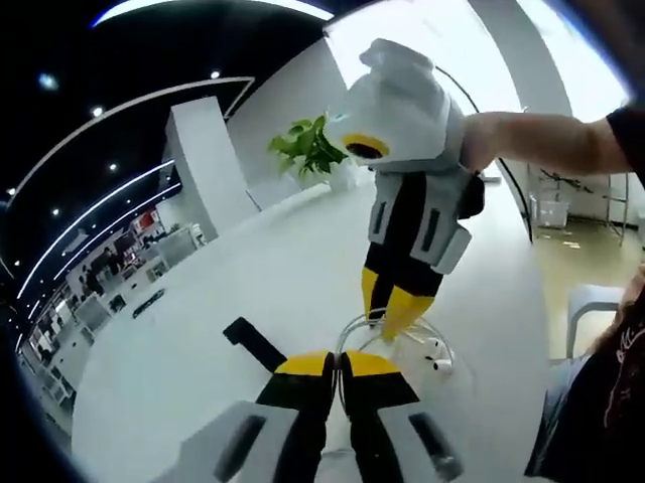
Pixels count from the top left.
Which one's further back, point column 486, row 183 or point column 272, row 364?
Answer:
Point column 486, row 183
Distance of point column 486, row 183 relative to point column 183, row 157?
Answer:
Roughly 2.895 meters
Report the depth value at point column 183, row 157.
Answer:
Roughly 1.957 meters
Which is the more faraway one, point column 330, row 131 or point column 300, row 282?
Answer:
Point column 300, row 282
